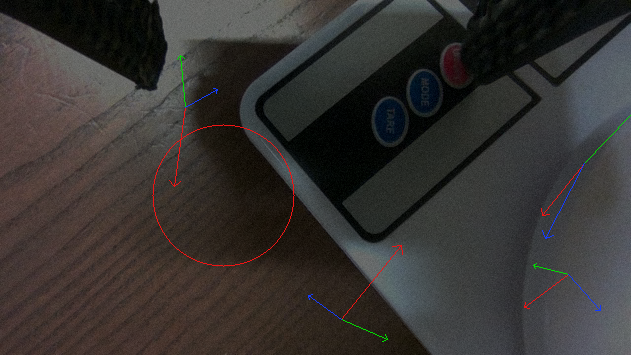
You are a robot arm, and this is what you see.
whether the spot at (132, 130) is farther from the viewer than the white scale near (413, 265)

yes

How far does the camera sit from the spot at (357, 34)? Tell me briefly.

About 10.0 centimetres.

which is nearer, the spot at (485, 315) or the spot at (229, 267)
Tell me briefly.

It's the spot at (485, 315).

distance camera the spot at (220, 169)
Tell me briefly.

The spot at (220, 169) sits about 11.0 centimetres away.

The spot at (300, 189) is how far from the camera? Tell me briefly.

Somewhere near 9.1 centimetres.

